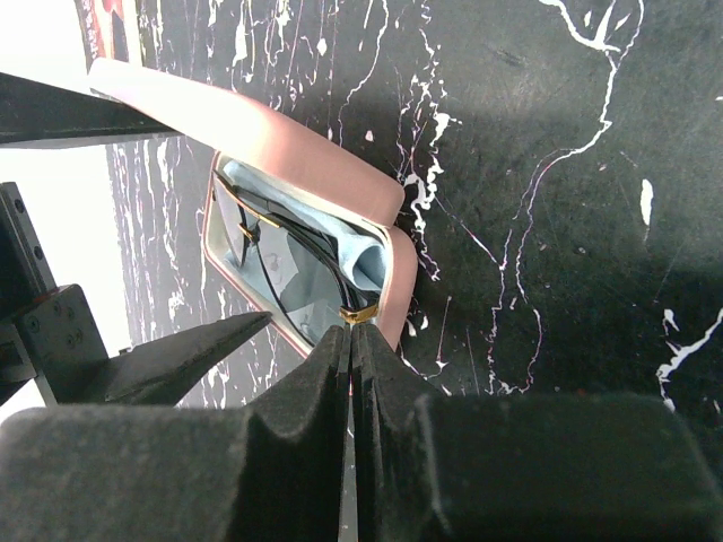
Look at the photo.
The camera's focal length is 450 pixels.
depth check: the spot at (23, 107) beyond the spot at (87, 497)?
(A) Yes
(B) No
(A)
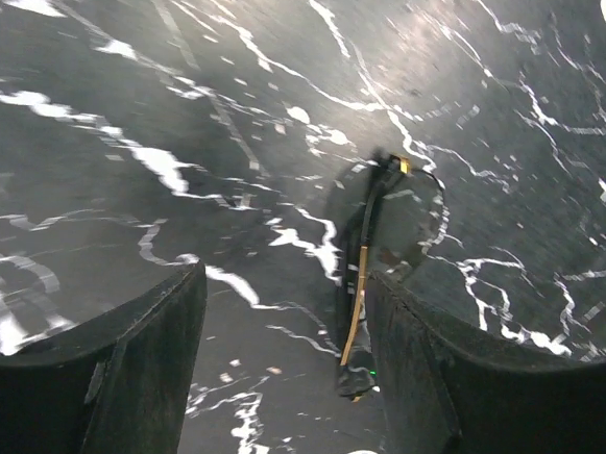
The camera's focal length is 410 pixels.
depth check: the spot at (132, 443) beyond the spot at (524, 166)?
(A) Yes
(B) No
(B)
